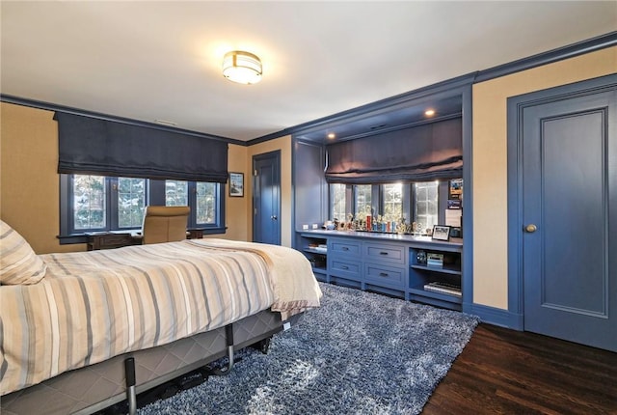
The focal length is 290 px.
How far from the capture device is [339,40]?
223cm

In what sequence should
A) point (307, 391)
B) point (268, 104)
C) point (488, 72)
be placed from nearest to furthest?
point (307, 391) < point (488, 72) < point (268, 104)

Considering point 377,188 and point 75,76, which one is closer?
point 75,76

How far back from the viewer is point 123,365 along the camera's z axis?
1.41 m

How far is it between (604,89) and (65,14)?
3985 mm

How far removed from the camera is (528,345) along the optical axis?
2.33 metres

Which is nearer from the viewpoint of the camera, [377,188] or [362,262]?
[362,262]

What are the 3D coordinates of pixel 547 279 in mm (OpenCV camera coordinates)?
(2068, 622, 2490)

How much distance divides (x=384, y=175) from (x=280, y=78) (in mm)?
2121

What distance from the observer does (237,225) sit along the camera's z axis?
5.63 m

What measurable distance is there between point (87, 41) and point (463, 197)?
11.7 ft

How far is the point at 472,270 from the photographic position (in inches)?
112

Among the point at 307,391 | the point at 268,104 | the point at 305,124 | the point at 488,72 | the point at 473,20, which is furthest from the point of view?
the point at 305,124

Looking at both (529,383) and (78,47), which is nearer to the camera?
(529,383)

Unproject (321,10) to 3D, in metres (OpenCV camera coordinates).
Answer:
(0.09, -1.30, 1.89)

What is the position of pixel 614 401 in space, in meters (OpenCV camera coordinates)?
(1.74, 1.10, 1.63)

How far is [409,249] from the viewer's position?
3.41 meters

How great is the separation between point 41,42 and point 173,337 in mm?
2522

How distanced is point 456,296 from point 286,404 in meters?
2.22

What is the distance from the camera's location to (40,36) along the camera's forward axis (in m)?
2.17

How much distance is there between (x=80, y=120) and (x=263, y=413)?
4.26 metres

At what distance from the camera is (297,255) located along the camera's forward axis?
2273mm

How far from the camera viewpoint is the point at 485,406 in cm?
160
